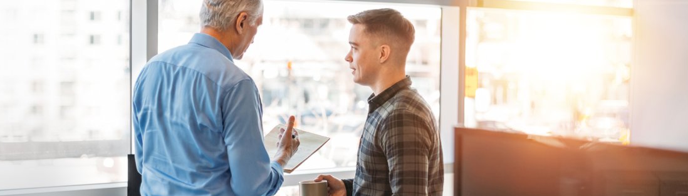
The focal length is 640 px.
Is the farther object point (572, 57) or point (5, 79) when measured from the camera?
point (572, 57)

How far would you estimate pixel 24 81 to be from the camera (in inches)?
108

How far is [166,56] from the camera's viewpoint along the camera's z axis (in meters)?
1.54

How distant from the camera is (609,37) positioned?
415cm

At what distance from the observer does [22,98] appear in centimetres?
275

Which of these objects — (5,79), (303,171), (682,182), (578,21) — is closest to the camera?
(682,182)

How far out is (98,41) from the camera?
2862 mm

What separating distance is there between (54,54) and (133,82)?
1.15ft

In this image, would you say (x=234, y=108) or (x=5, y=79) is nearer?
(x=234, y=108)

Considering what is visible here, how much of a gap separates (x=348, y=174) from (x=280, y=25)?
87cm

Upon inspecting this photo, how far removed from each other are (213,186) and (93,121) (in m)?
1.61

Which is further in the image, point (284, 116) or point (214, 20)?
point (284, 116)

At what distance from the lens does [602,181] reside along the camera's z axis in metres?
1.08

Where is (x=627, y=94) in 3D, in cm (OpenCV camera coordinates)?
(189, -3, 423)

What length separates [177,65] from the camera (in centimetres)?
151

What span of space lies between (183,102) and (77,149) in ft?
5.33

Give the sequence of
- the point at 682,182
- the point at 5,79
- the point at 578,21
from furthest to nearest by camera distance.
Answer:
the point at 578,21 > the point at 5,79 > the point at 682,182

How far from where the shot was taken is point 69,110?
284cm

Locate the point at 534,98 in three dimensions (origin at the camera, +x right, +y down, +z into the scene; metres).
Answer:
(1.18, 0.00, 3.94)

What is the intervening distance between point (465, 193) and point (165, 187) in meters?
0.72

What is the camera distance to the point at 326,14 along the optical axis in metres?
3.41

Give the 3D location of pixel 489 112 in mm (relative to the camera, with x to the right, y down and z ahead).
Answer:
(876, 87, 3830)

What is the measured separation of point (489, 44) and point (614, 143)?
276cm
